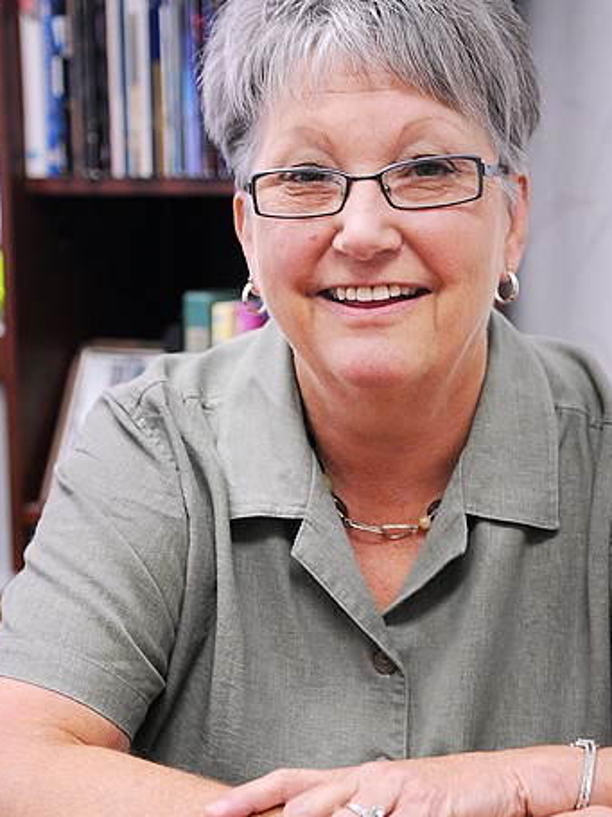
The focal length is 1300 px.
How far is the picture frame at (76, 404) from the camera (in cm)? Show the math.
Edges: (160, 347), (38, 500)
Actual span ≈ 38.6 cm
Apparent span = sqrt((160 - 38)^2 + (500 - 347)^2) = 196 px
Distance = focal length * actual span / apparent span = 1300 * 38.6 / 196 = 256.0 cm
